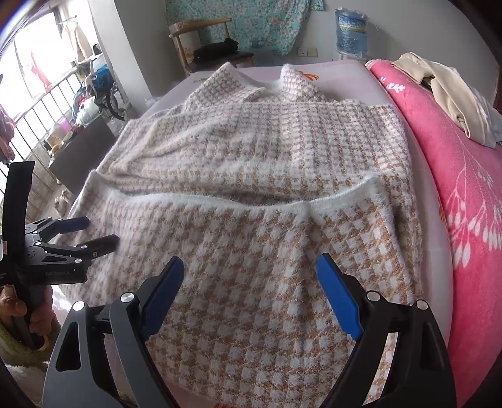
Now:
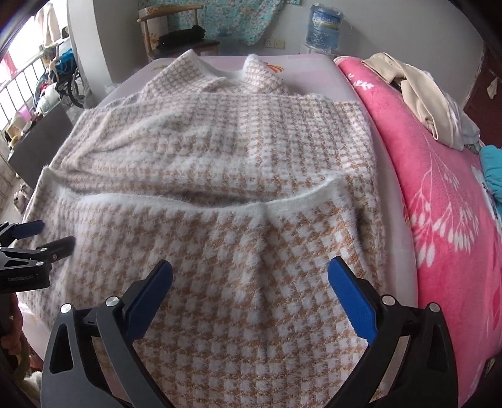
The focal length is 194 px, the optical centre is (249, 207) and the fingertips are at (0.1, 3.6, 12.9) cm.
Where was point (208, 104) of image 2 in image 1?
[251, 113]
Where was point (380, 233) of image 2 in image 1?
[417, 231]
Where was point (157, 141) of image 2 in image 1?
[205, 147]
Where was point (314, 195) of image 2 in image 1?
[353, 192]
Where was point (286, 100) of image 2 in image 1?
[324, 107]
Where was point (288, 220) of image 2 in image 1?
[330, 217]
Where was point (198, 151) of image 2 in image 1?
[244, 156]
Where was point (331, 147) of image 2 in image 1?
[368, 149]
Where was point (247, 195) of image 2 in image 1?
[292, 194]
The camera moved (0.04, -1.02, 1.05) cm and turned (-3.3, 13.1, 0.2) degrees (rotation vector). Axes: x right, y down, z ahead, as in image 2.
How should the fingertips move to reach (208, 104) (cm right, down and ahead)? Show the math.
Match in image 1: (251, 113)
Lens distortion: too large to triangulate
Depth by eye: about 21.2 cm
Right of the camera: about -5.1 cm
Down from the camera: about -12.9 cm
Offset = (right, down, depth) - fingertips = (-5.1, -12.9, 21.2) - (0.1, 3.6, 12.9) = (-5.2, -16.5, 8.3) cm
Would the fingertips close on that exact spot? no
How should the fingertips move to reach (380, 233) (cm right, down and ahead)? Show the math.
Match in image 1: (417, 231)
Lens distortion: too large to triangulate
Depth by eye: about 13.7 cm
Right of the camera: about 11.3 cm
Down from the camera: about 2.2 cm
Offset = (right, down, depth) - fingertips = (11.3, 2.2, 13.7) - (0.1, 3.6, 12.9) = (11.2, -1.4, 0.8) cm
Would the fingertips close on that exact spot? no
